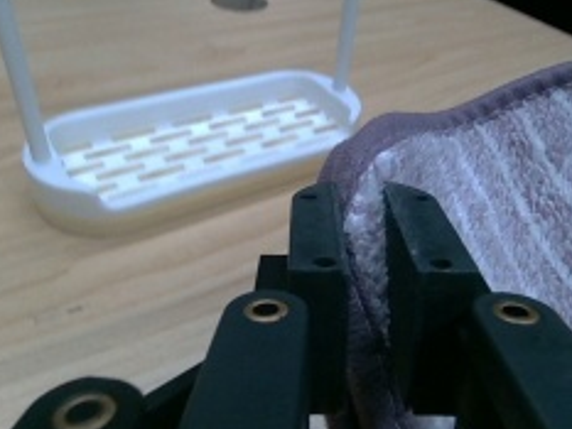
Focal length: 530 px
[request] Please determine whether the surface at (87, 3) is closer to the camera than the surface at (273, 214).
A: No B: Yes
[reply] A
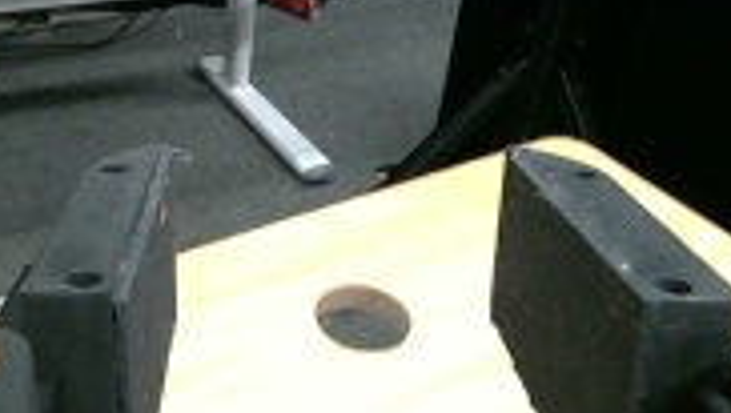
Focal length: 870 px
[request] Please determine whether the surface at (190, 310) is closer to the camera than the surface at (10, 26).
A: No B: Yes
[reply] B
